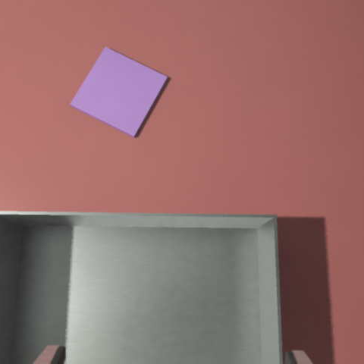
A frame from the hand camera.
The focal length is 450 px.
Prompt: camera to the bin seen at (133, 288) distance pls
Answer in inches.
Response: 17.5

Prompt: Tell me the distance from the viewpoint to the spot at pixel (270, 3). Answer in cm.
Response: 52.6

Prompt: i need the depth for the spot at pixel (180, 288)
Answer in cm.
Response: 44.5

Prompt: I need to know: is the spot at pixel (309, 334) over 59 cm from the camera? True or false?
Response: false

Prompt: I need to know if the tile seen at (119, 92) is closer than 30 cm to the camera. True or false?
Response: false

